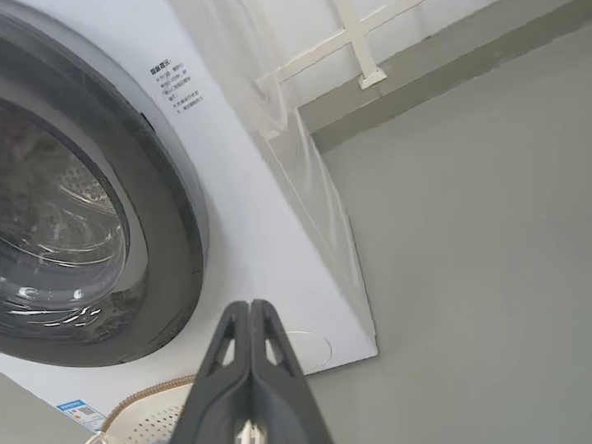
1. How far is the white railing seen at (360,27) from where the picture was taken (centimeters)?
111 cm
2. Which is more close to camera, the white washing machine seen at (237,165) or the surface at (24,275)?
The white washing machine seen at (237,165)
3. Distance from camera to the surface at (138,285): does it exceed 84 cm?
No
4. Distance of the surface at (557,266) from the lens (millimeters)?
592 mm
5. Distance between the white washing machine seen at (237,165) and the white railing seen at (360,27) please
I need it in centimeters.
87 cm
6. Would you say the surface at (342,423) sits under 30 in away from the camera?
Yes
